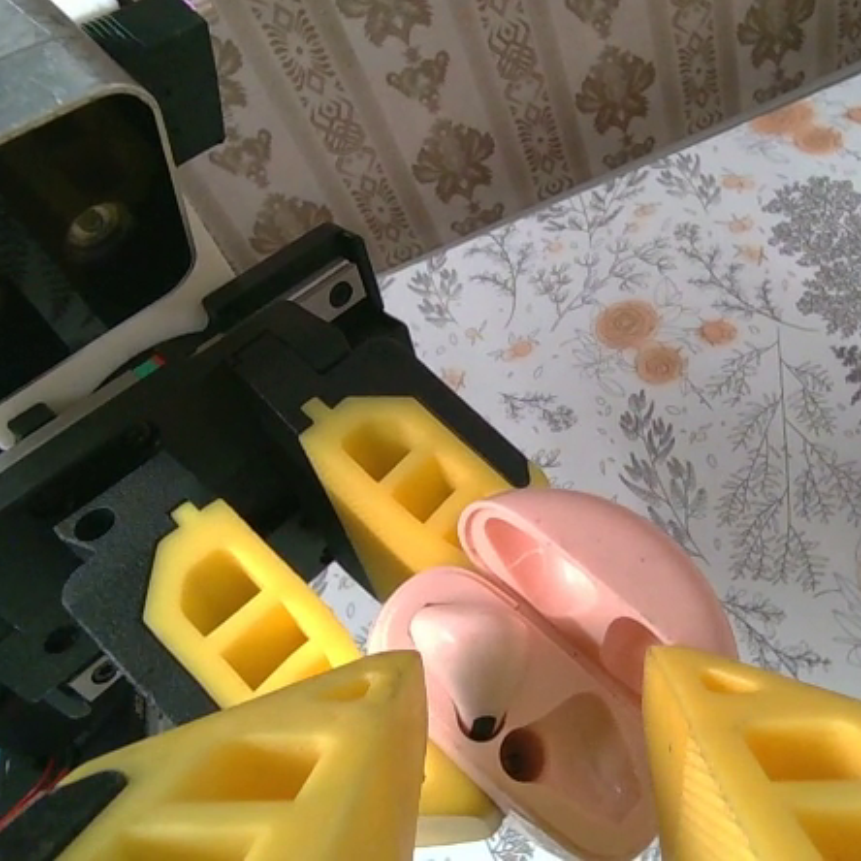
- In the tool frame, what's the up-or-down component of the offset to the case at (x=549, y=706) from the tool axis? Tell me briefly.
- Looks like 0.4 inches down.
- Quick check: fingertips to the case at (x=549, y=706), along the approach axis, how far? Tell me briefly.
- The case at (x=549, y=706): 0.2 inches.
